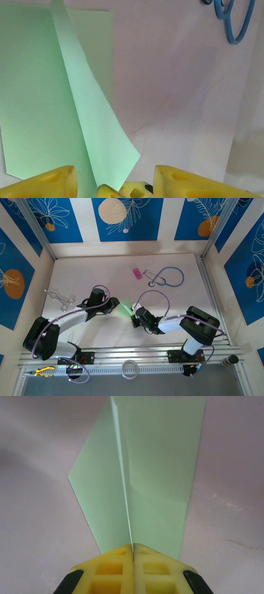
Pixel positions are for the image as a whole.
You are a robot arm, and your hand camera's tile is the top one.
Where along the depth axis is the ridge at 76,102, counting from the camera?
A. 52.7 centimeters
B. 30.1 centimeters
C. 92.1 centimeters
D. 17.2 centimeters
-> D.
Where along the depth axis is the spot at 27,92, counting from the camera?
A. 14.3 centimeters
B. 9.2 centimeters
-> A.
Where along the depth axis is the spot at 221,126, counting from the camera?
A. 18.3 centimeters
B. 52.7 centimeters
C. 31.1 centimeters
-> B.
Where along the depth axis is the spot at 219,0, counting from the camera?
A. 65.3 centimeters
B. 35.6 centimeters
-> B.
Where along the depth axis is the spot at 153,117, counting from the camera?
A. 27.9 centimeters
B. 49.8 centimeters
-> A.
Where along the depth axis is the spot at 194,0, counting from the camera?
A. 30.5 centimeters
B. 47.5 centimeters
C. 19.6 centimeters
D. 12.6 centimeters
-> A.
